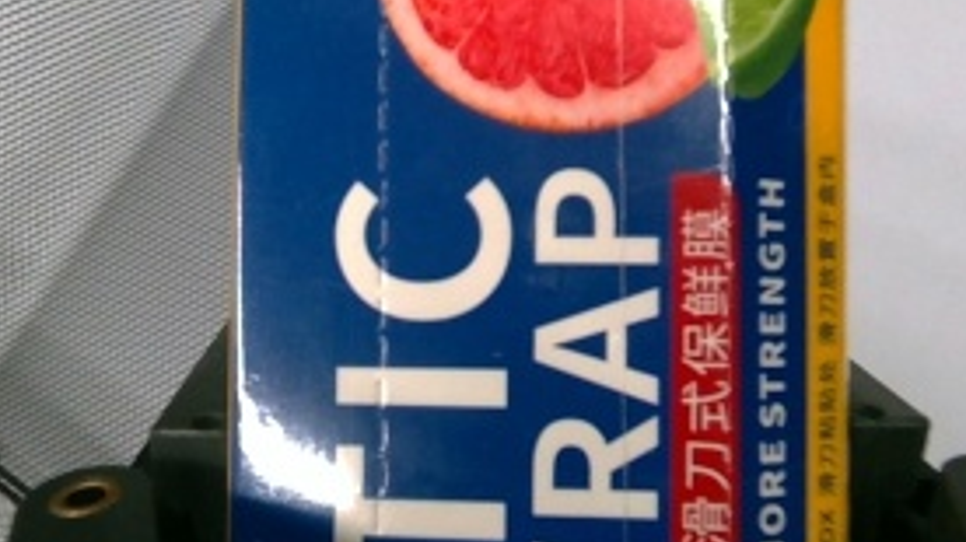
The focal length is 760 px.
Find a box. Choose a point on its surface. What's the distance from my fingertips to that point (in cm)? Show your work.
Where the fingertips would meet: pixel (499, 337), depth ≈ 11.2 cm
Box: pixel (537, 515), depth ≈ 6.6 cm
Forward = object depth − fingertip depth = 6.6 − 11.2 = -4.6 cm
Right of the fingertips ≈ 0.0 cm
Down from the fingertips ≈ 1.3 cm
Distance = √(forward² + right² + down²) = √((-4.6)² + 0.0² + 1.3²) = 4.8 cm
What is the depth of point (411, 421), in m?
0.067
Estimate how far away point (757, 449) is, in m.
0.066
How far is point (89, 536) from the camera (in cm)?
6.4
